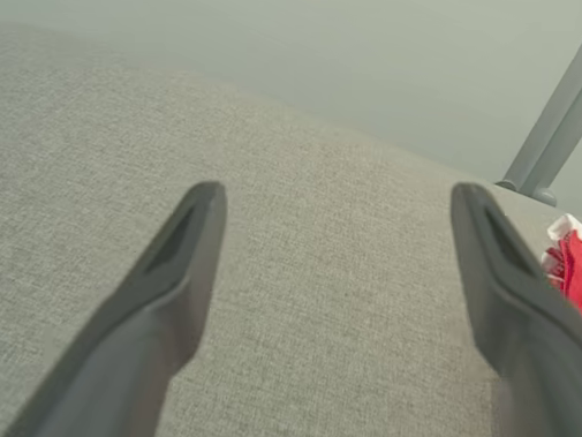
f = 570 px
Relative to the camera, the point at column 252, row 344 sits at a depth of 24.4 cm.
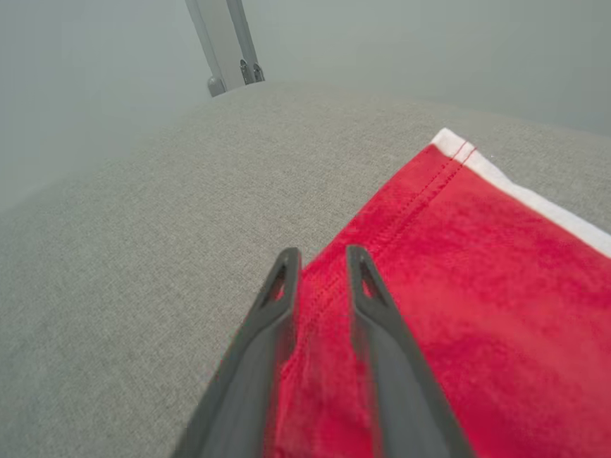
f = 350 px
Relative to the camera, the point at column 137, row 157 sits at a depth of 37.2 cm.
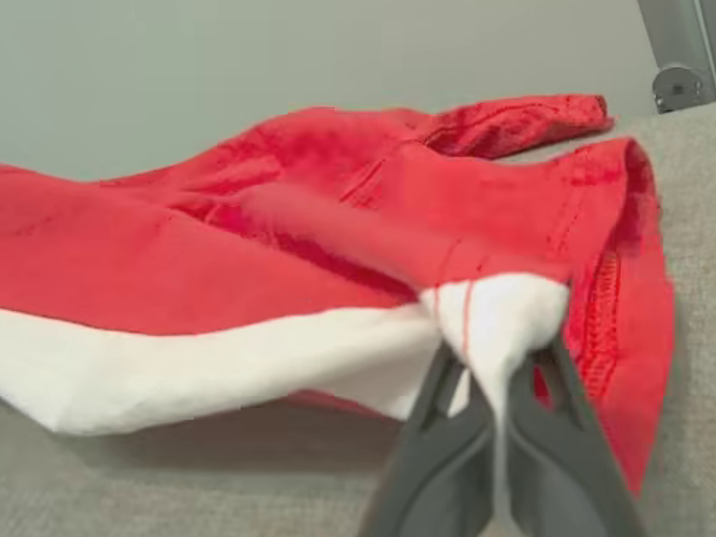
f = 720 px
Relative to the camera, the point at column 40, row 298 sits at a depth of 21.4 cm.
